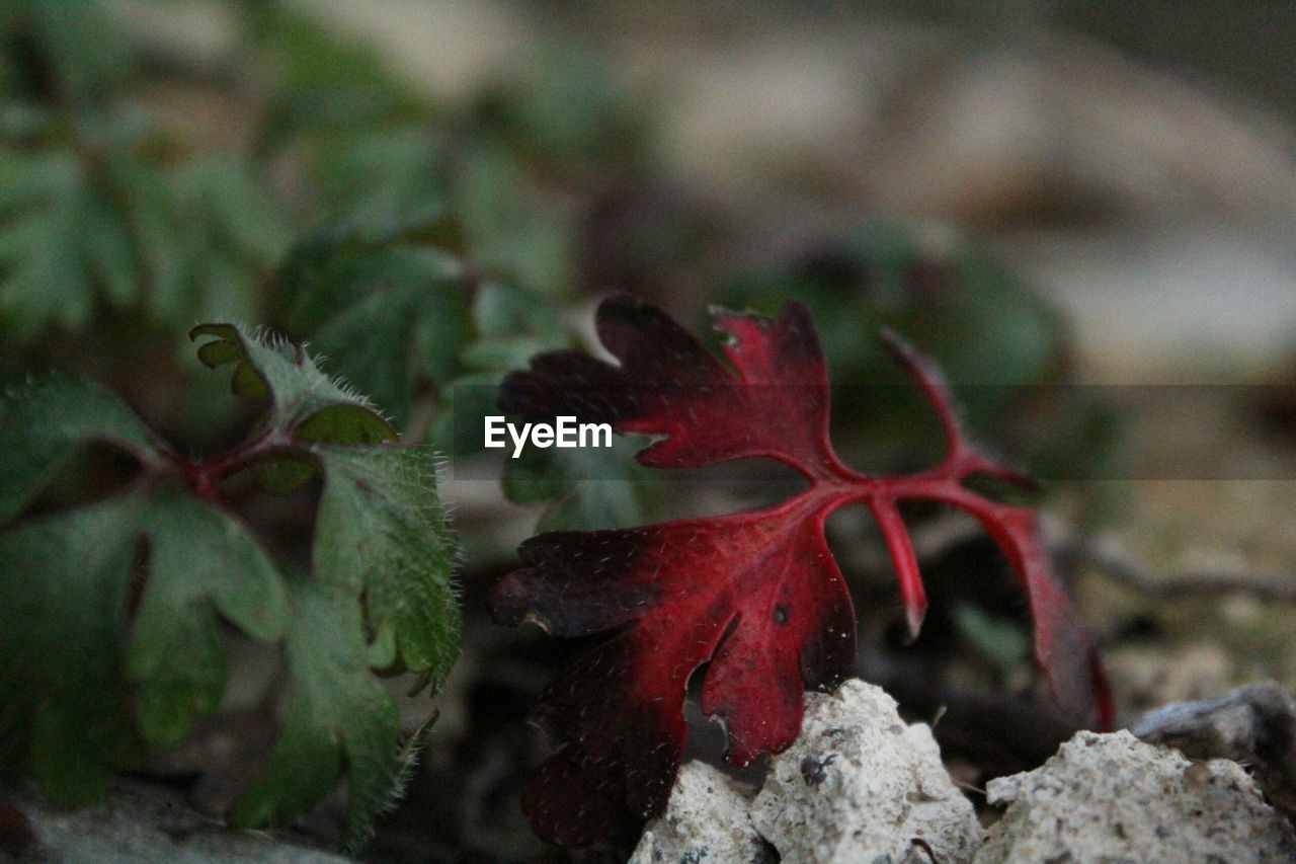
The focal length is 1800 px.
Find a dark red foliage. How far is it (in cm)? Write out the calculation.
Location: (726, 562)
Endpoints: (523, 790), (944, 386)
Apparent span = √((944 − 523)² + (790 − 386)²) = 583 px
Actual span ≈ 4.5 cm
Depth = focal length × actual span ÷ apparent span = 1800 × 4.5 ÷ 583 = 13.9 cm
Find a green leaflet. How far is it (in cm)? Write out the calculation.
Location: (328, 719)
Endpoints: (338, 586), (346, 844)
Apparent span = √((346 − 338)² + (844 − 586)²) = 258 px
Actual span ≈ 1.8 cm
Depth = focal length × actual span ÷ apparent span = 1800 × 1.8 ÷ 258 = 12.6 cm
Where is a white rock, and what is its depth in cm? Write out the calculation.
Location: (864, 788)
Endpoints: (773, 762), (980, 827)
Apparent span = √((980 − 773)² + (827 − 762)²) = 217 px
Actual span ≈ 1.6 cm
Depth = focal length × actual span ÷ apparent span = 1800 × 1.6 ÷ 217 = 13.3 cm
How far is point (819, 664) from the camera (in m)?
0.136
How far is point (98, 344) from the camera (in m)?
0.204
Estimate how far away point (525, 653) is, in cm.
18.9
